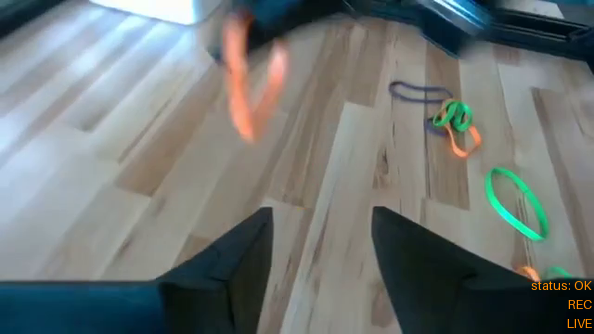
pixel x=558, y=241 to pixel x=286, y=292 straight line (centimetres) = 23.3
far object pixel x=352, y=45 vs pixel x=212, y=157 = pixel x=352, y=45
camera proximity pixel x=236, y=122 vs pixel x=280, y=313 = pixel x=280, y=313
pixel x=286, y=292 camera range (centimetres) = 21.2
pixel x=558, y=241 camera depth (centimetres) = 25.2
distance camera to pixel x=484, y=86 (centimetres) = 37.0
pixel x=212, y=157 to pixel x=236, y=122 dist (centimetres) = 4.7
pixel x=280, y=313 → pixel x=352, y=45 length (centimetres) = 33.9
